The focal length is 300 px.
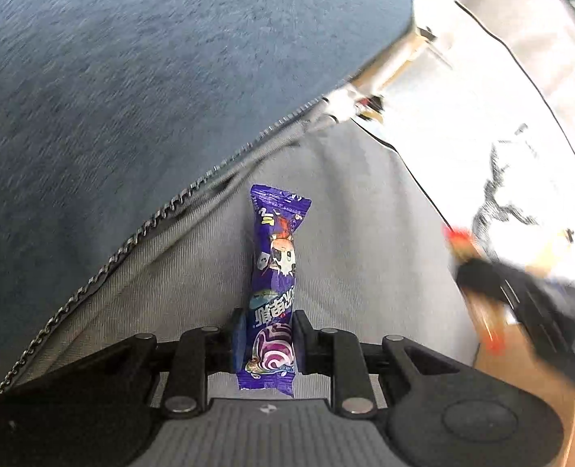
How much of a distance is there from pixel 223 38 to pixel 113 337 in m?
0.132

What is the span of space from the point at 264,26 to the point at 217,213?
0.383ft

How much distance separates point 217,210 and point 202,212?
0.035 feet

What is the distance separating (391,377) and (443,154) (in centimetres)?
36.5

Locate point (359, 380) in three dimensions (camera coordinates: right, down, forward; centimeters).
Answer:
(1.9, 3.7, 6.9)

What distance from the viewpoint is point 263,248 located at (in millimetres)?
151

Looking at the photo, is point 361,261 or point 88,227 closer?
point 88,227

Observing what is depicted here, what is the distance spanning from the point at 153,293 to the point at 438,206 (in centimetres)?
29.8

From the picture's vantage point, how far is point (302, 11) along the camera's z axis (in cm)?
8.8

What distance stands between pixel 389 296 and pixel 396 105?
26.8cm

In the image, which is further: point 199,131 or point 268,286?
point 268,286

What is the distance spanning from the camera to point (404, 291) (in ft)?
0.767

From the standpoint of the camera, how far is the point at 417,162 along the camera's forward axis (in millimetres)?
319

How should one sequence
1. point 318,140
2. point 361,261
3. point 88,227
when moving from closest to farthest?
point 88,227
point 361,261
point 318,140

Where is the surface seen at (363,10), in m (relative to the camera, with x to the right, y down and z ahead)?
(0.047, -0.132, 0.137)

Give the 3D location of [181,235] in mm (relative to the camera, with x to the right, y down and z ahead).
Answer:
(-57, 1, 156)

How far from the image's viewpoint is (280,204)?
0.170 metres

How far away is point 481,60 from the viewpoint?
307 millimetres

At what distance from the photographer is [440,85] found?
349 millimetres

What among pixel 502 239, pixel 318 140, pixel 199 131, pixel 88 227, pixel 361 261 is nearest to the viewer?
pixel 88 227

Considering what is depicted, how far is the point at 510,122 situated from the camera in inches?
13.05

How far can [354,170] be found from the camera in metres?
0.260

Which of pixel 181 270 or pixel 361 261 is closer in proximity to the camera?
pixel 181 270
